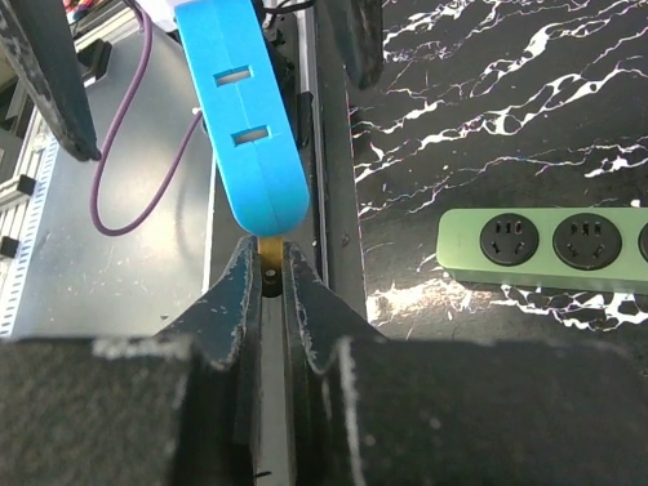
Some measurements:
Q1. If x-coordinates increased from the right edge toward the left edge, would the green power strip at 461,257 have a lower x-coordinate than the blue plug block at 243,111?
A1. yes

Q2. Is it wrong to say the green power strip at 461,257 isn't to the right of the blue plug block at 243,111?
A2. yes

